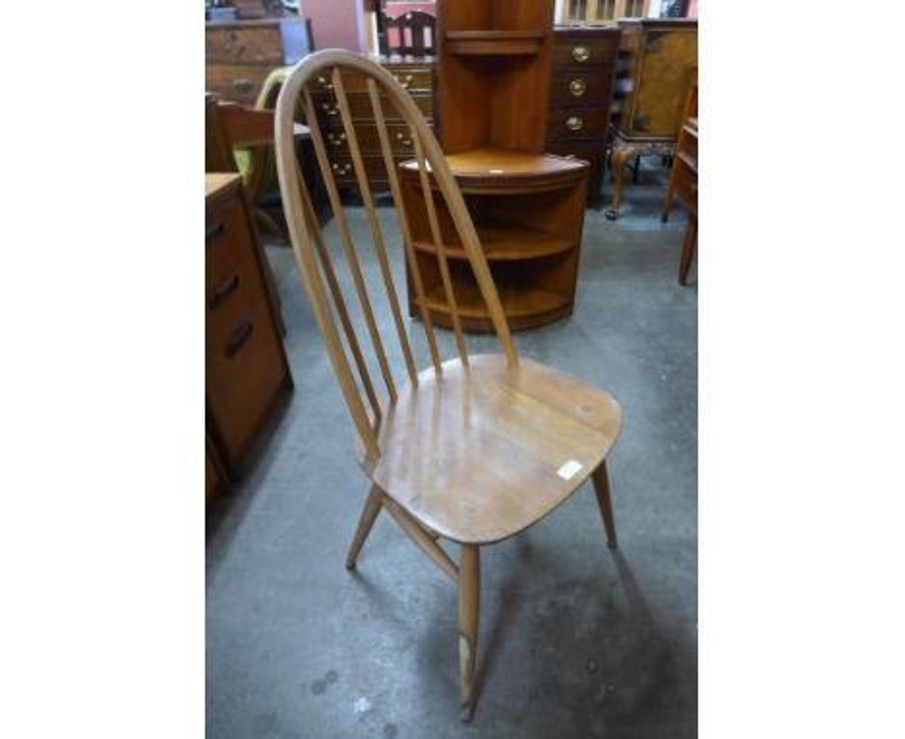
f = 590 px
the chair spindle @ (403, 223) grasp width (mm): 14
the chair spindle @ (403, 223) distance from the dark wooden cabinet @ (236, 325) (mm): 497
more distant: the chair spindle @ (403, 223) or the wooden corner cabinet @ (507, 236): wooden corner cabinet
width of the wooden corner cabinet @ (507, 236) (mm): 623
real length of the chair backrest hoop (mm): 505
